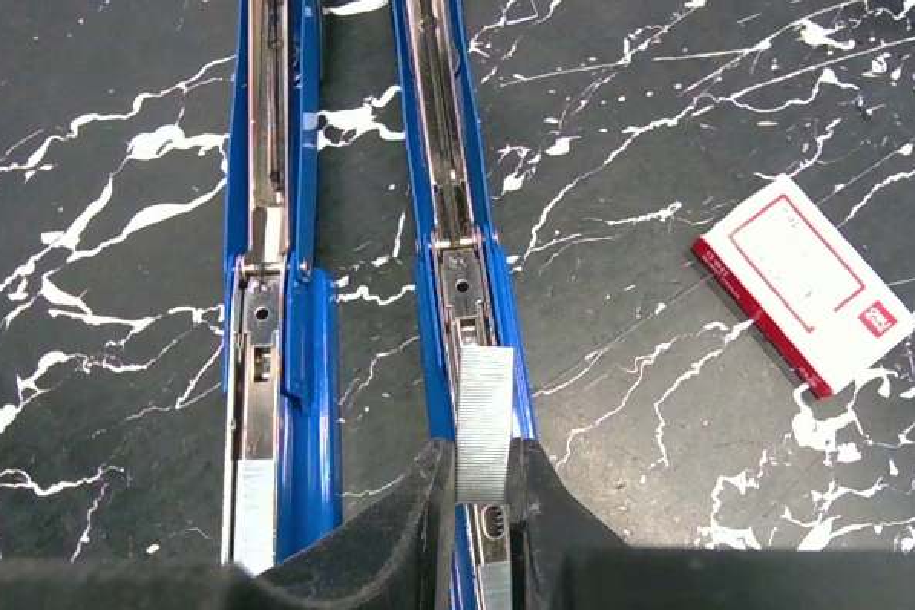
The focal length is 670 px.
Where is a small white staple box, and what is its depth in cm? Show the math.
Pixel: (829, 314)
Endpoints: (738, 207), (873, 366)
Size in pixels = √((873 − 738)² + (366 − 207)²) = 209 px
Real size ≈ 6.8 cm
Depth = focal length × real size ÷ size in pixels = 670 × 6.8 ÷ 209 = 21.8 cm
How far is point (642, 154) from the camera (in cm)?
24.1
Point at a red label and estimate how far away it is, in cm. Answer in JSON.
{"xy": [875, 318], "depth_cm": 21.8}
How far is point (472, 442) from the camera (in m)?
0.150
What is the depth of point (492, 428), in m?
0.150
